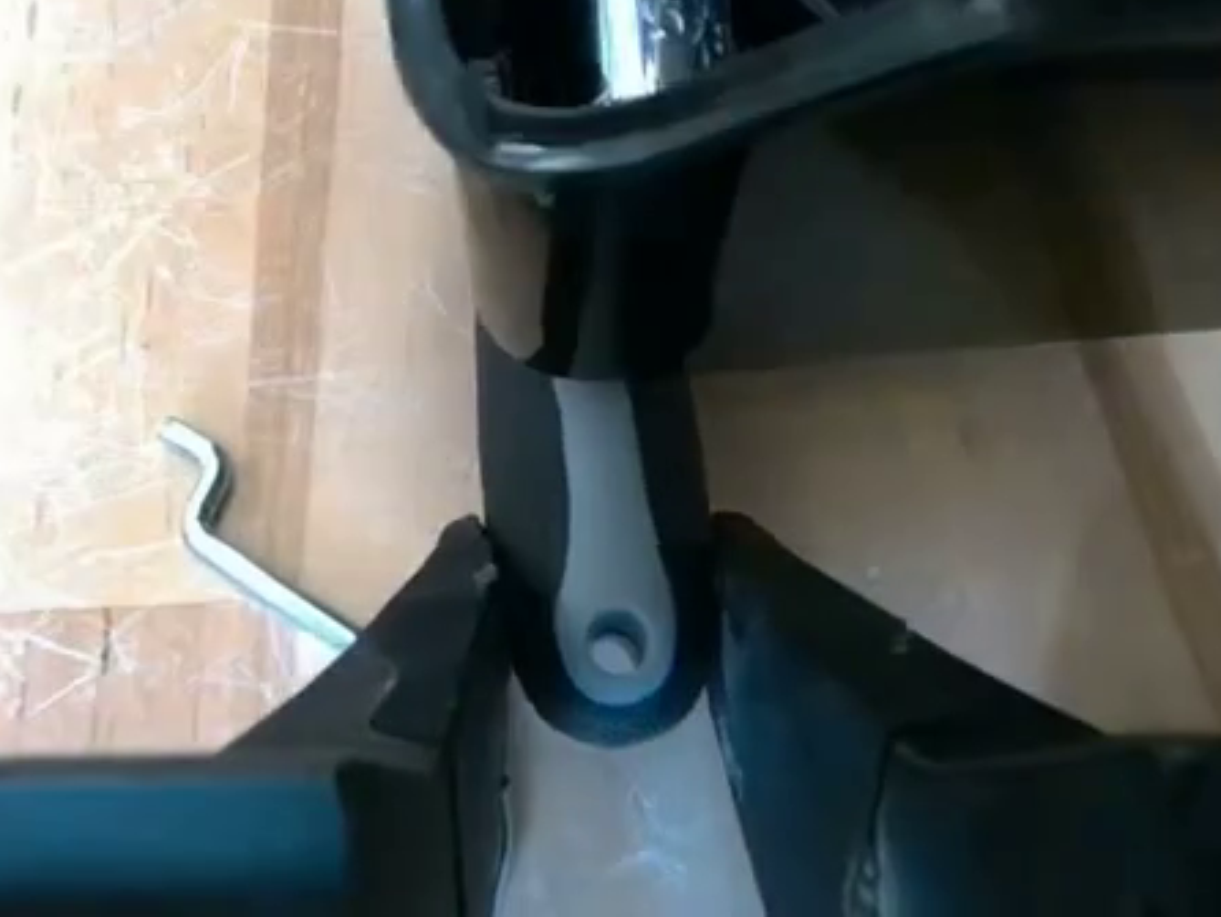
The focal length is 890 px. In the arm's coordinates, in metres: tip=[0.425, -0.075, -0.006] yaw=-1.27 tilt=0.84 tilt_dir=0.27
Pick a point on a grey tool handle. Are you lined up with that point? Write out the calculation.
Grey tool handle: at (600, 576)
Spot straight below the gripper: (593, 568)
Error right in the picture ≈ -0.001 m
Error up in the picture ≈ -0.007 m
Picture right, in the arm's axes = (cos(yaw), sin(yaw)) = (cos(-1.27), sin(-1.27)) = (0.296, -0.955)
Picture up, in the arm's axes = (-sin(yaw), cos(yaw)) = (0.955, 0.296)
Move = error right × picture right + error up × picture up = -0.001 × (0.296, -0.955) + (-0.007) × (0.955, 0.296) = (-0.007, -0.001) m
Target = tip + move = (0.425, -0.075) + (-0.007, -0.001) = (0.418, -0.076) m
Distance to move = √((-0.007)² + (-0.001)²) = 0.007 m
Lined up (within 0.02 m)? 0.007 < 0.02, so yes
